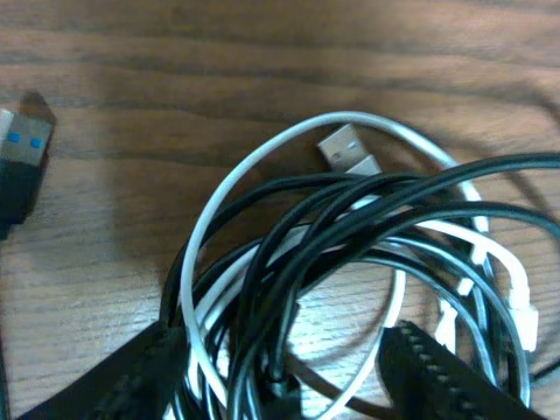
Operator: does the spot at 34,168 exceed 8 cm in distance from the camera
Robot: Yep
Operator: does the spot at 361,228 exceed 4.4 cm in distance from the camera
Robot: Yep
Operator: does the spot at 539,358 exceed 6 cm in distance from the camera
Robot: Yep
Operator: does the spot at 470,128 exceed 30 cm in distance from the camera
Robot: Nope
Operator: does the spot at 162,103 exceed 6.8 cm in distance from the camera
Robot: Yep
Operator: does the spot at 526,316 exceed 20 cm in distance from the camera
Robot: Nope
